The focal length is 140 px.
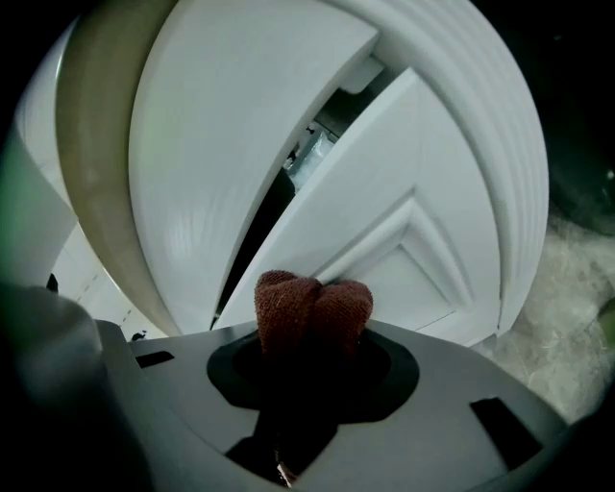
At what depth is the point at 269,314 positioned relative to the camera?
0.219ft

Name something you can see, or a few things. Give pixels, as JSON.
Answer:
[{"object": "sink cabinet", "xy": [222, 145]}]

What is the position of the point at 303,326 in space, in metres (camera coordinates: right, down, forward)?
(-0.004, 0.041, 0.066)

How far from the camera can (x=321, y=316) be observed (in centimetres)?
6.8

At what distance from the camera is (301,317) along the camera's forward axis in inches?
2.61

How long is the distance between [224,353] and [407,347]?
0.091m

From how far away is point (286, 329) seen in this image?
0.065 m

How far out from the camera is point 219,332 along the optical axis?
6.9 cm

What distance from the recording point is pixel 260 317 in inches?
2.67

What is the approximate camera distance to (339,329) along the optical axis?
0.217 ft

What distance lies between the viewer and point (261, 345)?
0.218 ft

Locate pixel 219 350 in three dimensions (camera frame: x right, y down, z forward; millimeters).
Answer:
(-43, 50, 53)
